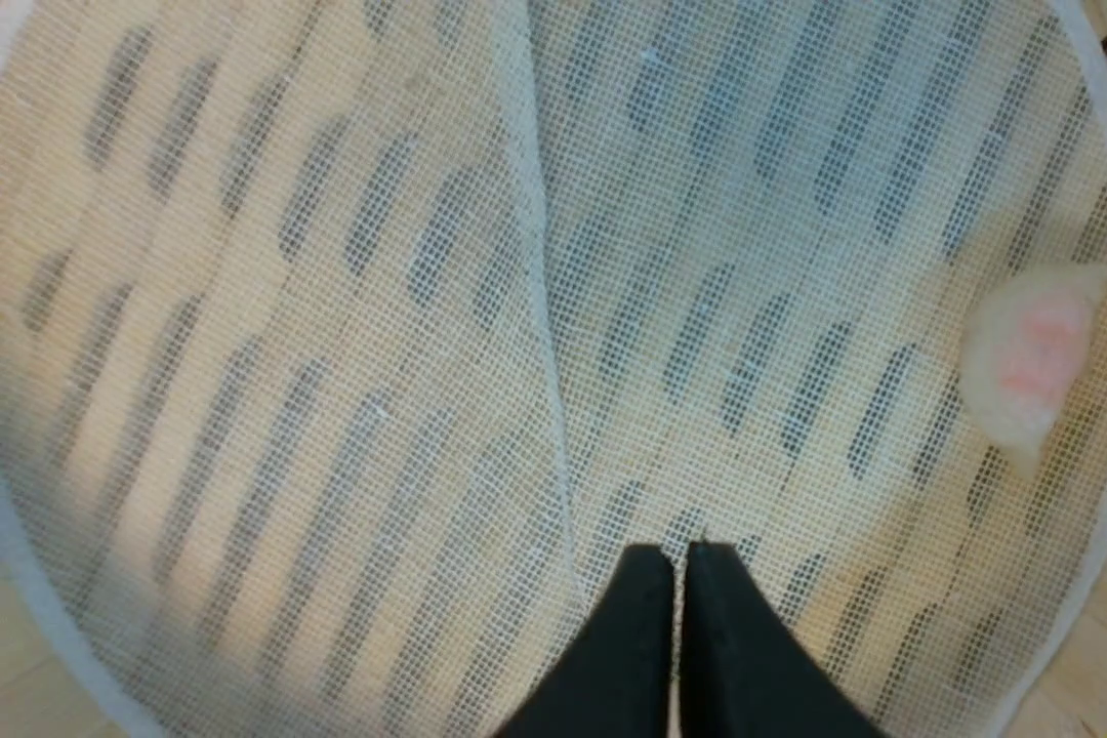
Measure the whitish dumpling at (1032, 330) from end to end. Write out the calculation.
Actual size ≈ 3.7 cm
Edge pixels: (984, 433), (1063, 265)
Size in the image = sqrt((1063 - 984)^2 + (433 - 265)^2) = 186 px
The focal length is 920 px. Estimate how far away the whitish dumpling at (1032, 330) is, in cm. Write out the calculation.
Distance from the camera = focal length * actual size / size in the image = 920 * 3.7 / 186 = 18.3 cm
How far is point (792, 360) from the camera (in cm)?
19.5
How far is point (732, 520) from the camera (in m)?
0.20
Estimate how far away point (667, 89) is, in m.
0.19
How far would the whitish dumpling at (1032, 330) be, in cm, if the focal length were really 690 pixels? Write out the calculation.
Distance from the camera = focal length * actual size / size in the image = 690 * 3.7 / 186 = 13.7 cm
